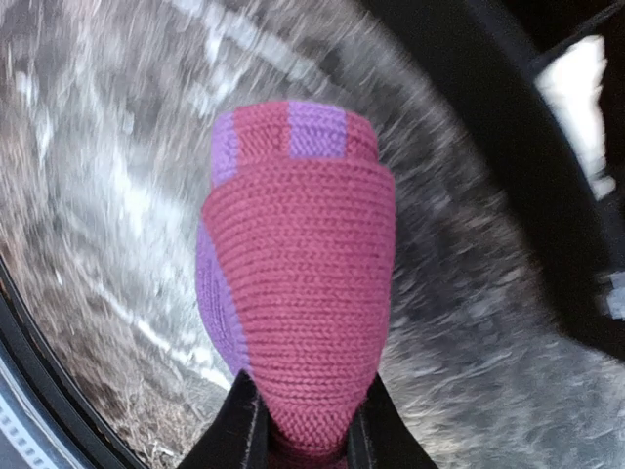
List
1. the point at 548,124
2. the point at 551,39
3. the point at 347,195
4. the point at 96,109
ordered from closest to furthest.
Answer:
1. the point at 347,195
2. the point at 548,124
3. the point at 551,39
4. the point at 96,109

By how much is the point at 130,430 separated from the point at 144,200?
15.2cm

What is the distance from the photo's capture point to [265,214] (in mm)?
57

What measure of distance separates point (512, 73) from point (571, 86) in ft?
0.215

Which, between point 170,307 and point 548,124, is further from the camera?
point 170,307

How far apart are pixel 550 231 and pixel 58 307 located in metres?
0.295

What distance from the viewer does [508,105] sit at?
121 mm

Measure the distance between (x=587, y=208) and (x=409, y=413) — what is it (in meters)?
0.154

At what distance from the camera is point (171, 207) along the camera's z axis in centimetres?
17.1

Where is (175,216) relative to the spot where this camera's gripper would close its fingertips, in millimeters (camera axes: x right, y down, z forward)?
(-70, -40, 91)

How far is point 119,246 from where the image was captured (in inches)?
6.75

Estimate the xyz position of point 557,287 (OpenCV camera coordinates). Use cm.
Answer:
(15.9, 3.3, 16.6)

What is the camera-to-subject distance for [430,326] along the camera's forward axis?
0.179m

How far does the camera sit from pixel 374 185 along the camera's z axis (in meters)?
0.062

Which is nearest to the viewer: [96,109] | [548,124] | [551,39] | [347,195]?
[347,195]

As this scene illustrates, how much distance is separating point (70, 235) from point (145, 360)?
0.088 metres

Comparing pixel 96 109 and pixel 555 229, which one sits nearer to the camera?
pixel 555 229

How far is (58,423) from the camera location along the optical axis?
17.7 cm

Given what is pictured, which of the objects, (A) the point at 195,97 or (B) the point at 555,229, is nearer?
(B) the point at 555,229

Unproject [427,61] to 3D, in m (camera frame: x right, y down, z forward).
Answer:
(0.065, -0.091, 0.151)

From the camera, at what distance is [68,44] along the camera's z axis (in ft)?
0.534

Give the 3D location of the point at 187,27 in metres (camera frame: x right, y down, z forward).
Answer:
(-0.068, -0.124, 0.165)

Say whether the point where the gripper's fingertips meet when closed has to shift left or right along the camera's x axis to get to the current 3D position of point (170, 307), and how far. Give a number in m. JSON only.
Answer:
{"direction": "left", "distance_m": 0.075}

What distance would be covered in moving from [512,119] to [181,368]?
21.7 cm

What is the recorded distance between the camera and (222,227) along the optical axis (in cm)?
6.2

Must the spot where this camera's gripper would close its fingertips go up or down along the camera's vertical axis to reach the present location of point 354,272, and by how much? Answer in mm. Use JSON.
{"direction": "up", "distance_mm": 23}

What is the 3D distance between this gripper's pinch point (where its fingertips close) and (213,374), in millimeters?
121
